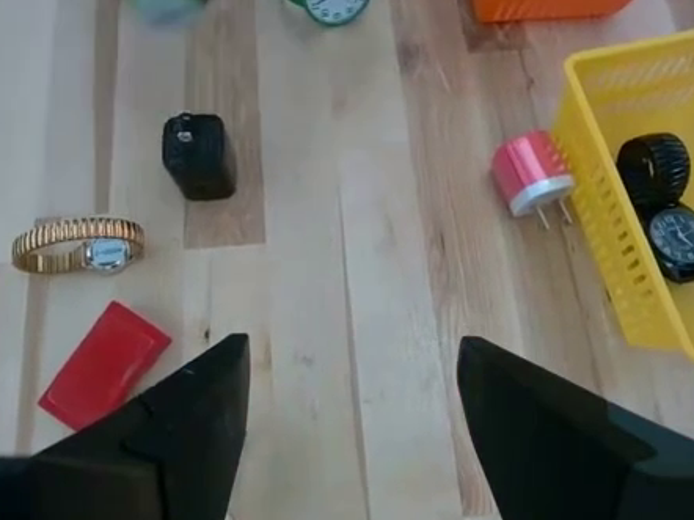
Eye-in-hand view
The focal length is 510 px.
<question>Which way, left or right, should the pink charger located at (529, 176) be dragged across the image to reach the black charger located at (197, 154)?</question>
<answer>Left</answer>
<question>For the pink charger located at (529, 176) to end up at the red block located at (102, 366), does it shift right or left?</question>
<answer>Left</answer>
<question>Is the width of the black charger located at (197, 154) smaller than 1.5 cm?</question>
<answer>No</answer>
